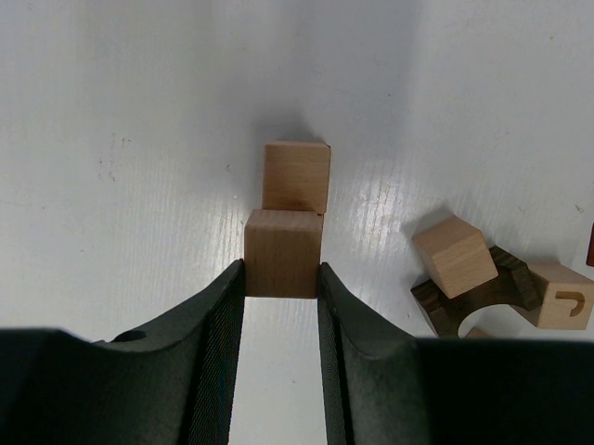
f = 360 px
**how much do we shift the wrist sideways to center the fingers on the light tan cube at 452,249**
From here, 0.088 meters to the right.

